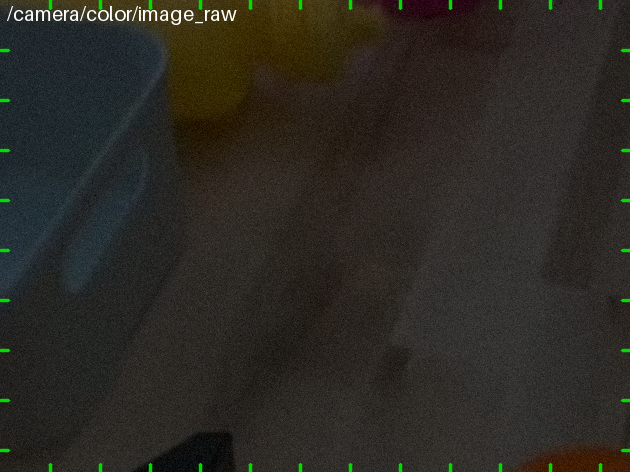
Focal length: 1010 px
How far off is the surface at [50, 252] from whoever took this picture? Approx. 29.2 cm.
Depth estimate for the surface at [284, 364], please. Approx. 35.1 cm.
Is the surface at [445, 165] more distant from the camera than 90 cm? No.
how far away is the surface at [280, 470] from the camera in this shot Approx. 32.1 cm.
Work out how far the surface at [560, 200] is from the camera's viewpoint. Approx. 39.2 cm.
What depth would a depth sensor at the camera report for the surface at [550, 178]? Approx. 40.1 cm.
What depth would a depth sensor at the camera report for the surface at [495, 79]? Approx. 44.7 cm.
